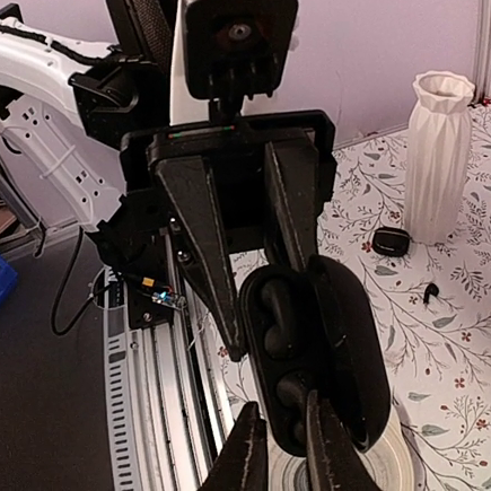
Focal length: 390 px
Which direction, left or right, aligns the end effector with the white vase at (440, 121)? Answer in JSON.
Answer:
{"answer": "right"}
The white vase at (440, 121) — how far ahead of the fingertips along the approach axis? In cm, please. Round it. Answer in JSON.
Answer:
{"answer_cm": 33}
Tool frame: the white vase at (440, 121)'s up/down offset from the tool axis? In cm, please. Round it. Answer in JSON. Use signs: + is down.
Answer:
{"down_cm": -2}
